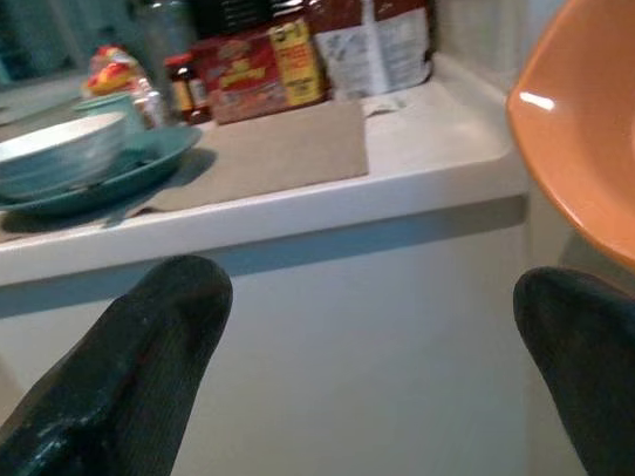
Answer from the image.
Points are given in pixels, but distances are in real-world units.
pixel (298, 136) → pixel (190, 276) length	19 in.
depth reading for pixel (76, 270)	17 in.
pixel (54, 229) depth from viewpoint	17 in.
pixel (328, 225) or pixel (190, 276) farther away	Pixel (328, 225).
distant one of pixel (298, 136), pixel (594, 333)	Pixel (298, 136).
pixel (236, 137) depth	24 in.
